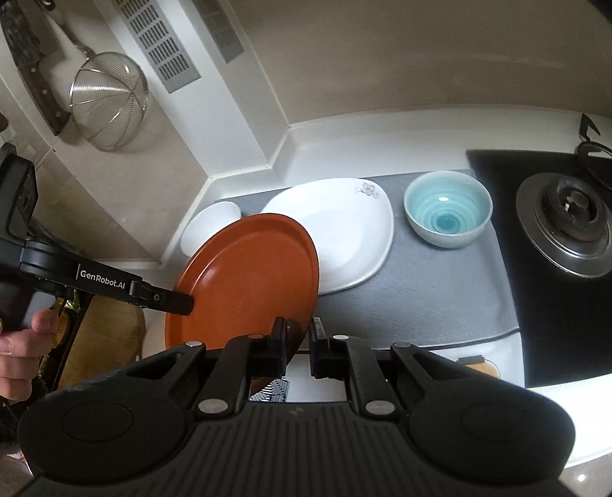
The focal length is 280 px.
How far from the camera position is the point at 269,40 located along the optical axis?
431 millimetres

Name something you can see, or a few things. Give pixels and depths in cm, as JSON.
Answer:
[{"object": "metal strainer", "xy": [109, 99], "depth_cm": 29.9}]

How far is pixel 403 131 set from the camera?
1.701ft

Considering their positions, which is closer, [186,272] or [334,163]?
[186,272]

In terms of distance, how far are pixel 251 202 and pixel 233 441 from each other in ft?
1.678

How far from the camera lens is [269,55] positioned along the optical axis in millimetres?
458

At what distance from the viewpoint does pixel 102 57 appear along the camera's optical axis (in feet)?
0.879

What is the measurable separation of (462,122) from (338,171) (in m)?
0.284

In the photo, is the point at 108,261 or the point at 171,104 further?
the point at 108,261

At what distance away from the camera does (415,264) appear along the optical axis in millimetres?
346

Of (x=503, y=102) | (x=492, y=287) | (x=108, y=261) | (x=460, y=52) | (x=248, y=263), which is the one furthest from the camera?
(x=108, y=261)

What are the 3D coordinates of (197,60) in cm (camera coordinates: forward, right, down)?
(35.7, -16.0, -31.3)

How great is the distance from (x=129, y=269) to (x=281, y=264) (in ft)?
1.461

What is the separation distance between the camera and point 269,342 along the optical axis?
10.3 cm

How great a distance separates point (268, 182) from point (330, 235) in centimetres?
20.0

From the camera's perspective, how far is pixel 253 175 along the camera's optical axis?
0.538 metres

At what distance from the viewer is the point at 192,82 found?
1.284ft

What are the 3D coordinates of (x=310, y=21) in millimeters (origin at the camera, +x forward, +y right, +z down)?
(385, 22, -423)
